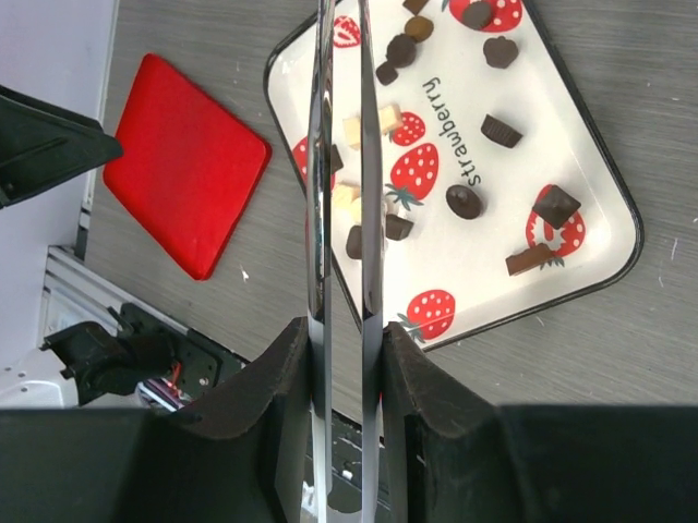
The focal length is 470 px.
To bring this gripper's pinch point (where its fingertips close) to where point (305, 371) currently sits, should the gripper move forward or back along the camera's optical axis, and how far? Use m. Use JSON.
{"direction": "back", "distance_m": 0.027}

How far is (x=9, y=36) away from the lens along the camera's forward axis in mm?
631

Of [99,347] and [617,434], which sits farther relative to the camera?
[99,347]

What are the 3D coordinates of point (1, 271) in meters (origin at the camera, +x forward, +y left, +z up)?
(0.732, 0.540, -0.016)

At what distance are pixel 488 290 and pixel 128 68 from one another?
57.3cm

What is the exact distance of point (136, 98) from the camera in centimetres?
64.6

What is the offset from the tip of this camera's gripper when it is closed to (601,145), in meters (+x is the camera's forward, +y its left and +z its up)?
(0.208, -0.194, 0.109)

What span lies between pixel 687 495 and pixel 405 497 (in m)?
0.058

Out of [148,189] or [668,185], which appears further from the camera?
[148,189]

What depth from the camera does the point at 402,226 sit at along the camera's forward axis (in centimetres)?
44.8

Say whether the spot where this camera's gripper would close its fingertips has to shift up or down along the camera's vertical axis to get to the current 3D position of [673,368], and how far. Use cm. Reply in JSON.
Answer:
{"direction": "down", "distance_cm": 6.3}

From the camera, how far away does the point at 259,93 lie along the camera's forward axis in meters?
0.543

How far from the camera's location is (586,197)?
0.376 metres

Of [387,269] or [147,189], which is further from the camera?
[147,189]

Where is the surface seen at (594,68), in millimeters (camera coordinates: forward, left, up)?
(371, -195, 154)

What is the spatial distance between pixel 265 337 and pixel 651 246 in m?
0.404

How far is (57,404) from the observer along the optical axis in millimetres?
488

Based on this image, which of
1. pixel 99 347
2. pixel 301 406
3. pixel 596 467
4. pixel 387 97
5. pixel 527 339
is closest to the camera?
pixel 596 467

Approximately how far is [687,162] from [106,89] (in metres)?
0.718

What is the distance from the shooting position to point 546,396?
40.6cm

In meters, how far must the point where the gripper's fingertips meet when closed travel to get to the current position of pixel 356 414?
0.385

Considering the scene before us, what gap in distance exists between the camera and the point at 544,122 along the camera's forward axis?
38.8cm

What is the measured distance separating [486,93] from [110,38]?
0.563m

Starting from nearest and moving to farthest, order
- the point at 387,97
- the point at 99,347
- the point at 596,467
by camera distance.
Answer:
the point at 596,467, the point at 387,97, the point at 99,347

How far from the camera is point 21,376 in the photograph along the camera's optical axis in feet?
1.580

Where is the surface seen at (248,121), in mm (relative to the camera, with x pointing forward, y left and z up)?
(553, 117, 163)

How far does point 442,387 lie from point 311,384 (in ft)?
0.175
